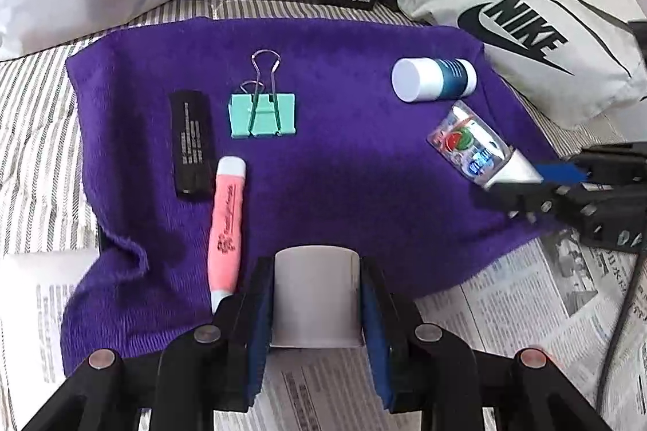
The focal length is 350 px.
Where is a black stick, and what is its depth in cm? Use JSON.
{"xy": [191, 141], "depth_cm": 19.6}
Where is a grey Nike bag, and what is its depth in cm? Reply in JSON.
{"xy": [522, 21], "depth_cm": 30.7}
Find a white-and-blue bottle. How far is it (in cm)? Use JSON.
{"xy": [433, 78], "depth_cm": 26.4}
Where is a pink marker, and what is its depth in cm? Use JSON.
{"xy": [227, 230], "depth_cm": 17.2}
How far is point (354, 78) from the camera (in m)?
0.28
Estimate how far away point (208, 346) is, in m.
0.07
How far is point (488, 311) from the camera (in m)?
0.20
